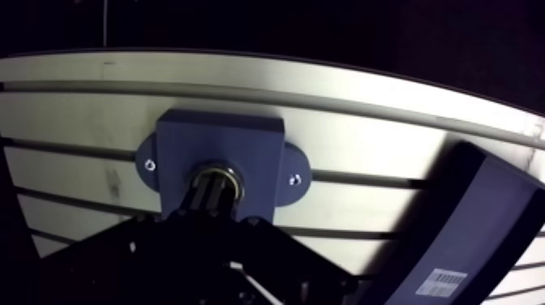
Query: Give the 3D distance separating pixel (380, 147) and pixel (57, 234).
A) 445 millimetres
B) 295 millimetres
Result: B) 295 millimetres
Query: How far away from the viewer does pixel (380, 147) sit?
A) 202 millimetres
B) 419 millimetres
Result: A) 202 millimetres
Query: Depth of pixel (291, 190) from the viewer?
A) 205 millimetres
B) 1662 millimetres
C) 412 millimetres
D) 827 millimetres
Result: A) 205 millimetres
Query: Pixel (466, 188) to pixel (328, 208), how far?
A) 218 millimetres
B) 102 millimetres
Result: B) 102 millimetres
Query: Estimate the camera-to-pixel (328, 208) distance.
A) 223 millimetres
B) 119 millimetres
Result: A) 223 millimetres
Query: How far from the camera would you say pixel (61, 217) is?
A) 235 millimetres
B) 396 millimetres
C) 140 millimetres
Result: A) 235 millimetres
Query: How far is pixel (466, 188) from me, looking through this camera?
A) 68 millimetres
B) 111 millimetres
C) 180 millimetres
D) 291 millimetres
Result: C) 180 millimetres
